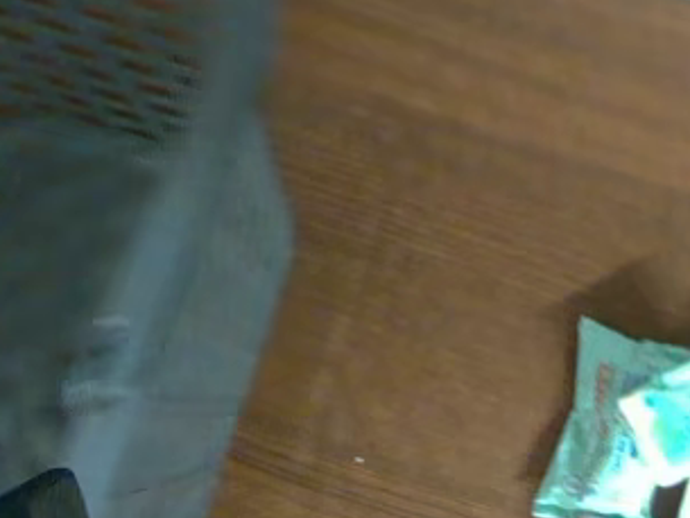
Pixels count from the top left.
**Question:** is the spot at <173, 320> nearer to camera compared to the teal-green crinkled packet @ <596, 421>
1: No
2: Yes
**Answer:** 2

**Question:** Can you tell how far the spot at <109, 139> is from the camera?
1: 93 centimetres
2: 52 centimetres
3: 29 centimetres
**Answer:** 2

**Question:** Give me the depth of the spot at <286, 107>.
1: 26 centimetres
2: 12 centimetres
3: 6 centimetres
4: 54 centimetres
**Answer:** 4

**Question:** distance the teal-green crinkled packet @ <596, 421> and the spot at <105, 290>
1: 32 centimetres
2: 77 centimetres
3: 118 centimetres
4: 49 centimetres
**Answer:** 1

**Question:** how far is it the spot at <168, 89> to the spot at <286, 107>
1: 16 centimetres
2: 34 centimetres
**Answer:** 1

